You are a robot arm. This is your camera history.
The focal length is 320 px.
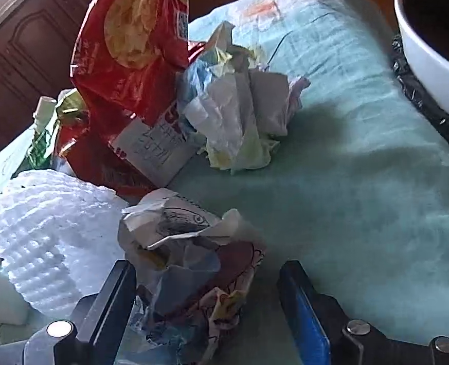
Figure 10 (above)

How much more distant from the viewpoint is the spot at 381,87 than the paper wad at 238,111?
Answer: 24 mm
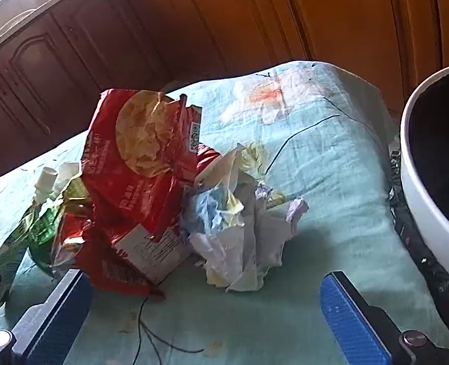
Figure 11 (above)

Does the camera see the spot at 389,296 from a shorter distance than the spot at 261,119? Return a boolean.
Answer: true
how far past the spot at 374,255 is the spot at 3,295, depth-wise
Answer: 83 mm
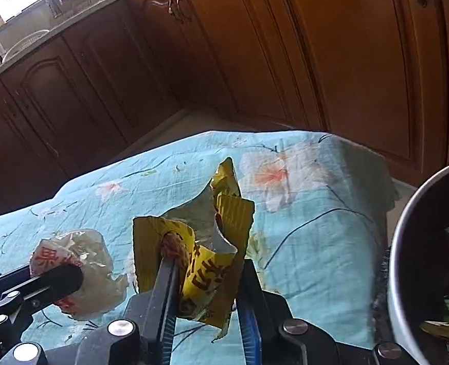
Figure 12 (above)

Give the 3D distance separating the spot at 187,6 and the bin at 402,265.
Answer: 1120 mm
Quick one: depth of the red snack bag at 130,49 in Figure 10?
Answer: 154 mm
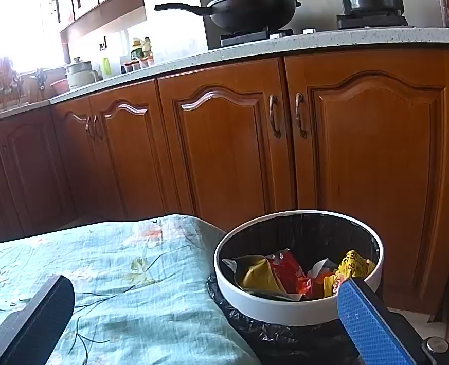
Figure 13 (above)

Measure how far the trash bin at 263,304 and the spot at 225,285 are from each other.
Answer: 52 mm
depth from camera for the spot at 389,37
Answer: 559 mm
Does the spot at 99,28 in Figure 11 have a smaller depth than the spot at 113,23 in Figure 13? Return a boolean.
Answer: true
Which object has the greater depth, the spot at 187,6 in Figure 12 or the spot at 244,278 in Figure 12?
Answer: the spot at 187,6 in Figure 12
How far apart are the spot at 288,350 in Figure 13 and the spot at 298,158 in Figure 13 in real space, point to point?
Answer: 607 mm
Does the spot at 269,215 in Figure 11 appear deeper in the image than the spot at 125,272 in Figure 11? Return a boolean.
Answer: false
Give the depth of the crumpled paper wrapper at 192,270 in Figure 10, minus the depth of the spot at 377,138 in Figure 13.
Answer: -586 mm
